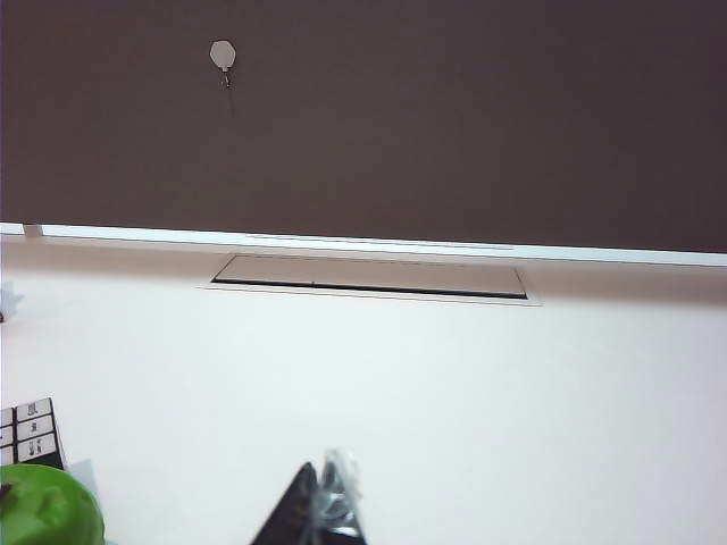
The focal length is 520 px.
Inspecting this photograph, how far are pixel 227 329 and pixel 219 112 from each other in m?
0.300

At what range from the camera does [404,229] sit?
2.276 feet

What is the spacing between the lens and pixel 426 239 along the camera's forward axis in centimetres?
69.6

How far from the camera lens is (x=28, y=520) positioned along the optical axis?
21.5 cm

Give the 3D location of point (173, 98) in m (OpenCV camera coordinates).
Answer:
(-0.247, -0.217, 0.652)

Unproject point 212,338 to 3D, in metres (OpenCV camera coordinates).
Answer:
(-0.149, 0.065, 0.492)

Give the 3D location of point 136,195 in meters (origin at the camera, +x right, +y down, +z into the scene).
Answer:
(-0.318, -0.102, 0.708)

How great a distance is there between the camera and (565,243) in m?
0.683

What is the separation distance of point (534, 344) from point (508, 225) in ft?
0.757

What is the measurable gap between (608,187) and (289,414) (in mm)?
491

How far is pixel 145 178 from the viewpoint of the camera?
0.697 meters

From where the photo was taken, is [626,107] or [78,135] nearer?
[626,107]

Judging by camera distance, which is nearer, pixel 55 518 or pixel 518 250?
pixel 55 518

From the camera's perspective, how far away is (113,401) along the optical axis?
401 millimetres

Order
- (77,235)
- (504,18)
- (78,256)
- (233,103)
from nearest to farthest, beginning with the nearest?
(504,18) < (233,103) < (78,256) < (77,235)

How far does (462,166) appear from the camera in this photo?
653 millimetres

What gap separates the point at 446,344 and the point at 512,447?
5.60 inches

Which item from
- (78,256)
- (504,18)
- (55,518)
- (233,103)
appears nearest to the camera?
(55,518)

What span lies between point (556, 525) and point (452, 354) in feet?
0.617

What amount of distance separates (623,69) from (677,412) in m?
0.393

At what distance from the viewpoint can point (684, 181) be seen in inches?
25.09

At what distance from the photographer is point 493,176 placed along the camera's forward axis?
0.655 meters

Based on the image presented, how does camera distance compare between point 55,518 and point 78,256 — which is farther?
point 78,256
